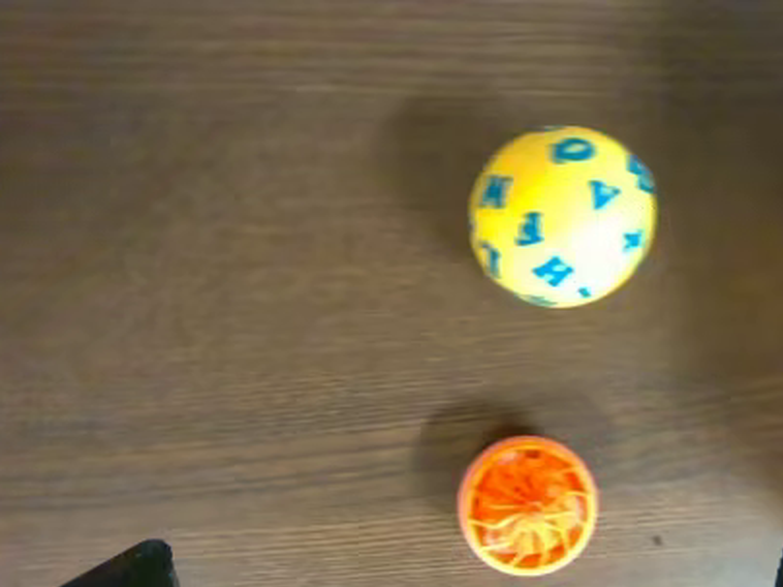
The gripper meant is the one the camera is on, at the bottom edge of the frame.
To be level with the yellow letter ball, the gripper must still advance 13.4 cm.
The forward offset of the orange disc from the gripper's fingertips along the tool axis is 11.4 cm.
In this image, the yellow letter ball sits on the gripper's right.
For alignment with the orange disc, the direction of travel is right.
